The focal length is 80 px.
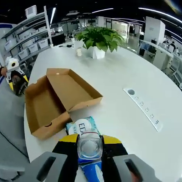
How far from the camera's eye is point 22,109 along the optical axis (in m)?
0.341

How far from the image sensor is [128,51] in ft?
2.861

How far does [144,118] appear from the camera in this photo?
0.931 ft

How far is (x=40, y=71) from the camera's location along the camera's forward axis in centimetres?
62.1

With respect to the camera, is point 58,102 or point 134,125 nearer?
point 134,125

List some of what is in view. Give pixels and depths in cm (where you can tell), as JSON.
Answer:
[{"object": "blue-and-white wipes pack", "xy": [85, 130]}, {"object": "white table", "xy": [135, 144], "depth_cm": 21.7}]

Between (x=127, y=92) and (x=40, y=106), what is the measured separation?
46.3 centimetres

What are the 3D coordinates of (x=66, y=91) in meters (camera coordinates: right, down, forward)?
(-0.105, 0.000, 0.330)

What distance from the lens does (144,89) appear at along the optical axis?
1.334 ft

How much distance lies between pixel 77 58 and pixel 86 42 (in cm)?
24.7

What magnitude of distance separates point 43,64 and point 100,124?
32.08 inches

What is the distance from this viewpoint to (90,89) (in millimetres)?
374

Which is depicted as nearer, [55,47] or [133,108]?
[133,108]

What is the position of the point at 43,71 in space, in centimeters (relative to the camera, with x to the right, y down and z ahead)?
(-41.3, -18.1, 60.6)

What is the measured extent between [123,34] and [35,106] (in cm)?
636.0

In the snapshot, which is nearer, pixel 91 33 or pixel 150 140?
pixel 150 140

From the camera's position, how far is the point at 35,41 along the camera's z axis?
342.5 cm

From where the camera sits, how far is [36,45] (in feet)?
5.041
